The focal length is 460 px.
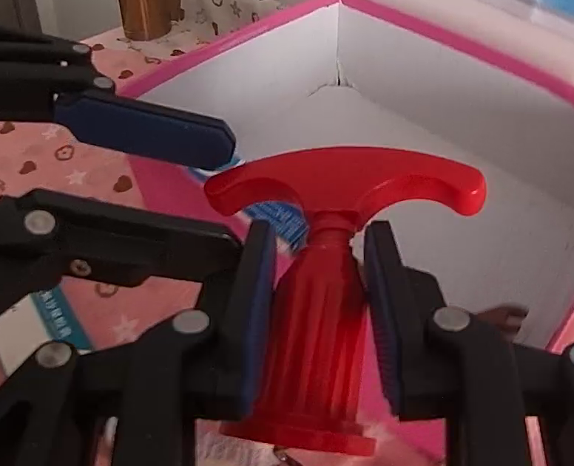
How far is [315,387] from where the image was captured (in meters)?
0.092

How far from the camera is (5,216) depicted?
0.086 m

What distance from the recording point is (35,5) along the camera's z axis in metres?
1.216

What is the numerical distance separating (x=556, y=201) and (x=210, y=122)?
1.039ft

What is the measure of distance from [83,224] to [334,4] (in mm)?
359

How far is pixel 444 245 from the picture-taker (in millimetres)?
320

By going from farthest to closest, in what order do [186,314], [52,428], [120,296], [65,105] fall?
[120,296], [65,105], [186,314], [52,428]

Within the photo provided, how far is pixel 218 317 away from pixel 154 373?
0.019 m

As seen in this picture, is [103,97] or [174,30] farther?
[174,30]

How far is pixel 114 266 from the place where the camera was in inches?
3.86

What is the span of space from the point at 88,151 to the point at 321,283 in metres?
0.352

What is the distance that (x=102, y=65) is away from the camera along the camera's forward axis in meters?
0.489

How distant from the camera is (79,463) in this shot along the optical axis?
6.4 cm

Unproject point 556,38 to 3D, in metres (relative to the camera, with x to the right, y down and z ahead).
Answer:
(0.213, -0.143, 0.287)

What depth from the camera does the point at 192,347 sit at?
0.079 meters

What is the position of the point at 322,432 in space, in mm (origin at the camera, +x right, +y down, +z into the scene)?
(6, 41, 85)

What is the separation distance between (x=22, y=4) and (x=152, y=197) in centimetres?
135.3

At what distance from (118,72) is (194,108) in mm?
206

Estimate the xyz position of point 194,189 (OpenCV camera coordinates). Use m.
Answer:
(-0.048, -0.022, 0.233)

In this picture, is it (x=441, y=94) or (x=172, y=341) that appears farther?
(x=441, y=94)

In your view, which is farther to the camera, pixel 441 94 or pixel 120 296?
pixel 441 94

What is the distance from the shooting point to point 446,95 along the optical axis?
0.358m

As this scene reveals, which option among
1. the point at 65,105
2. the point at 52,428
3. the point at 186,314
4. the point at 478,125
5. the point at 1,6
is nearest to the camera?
the point at 52,428
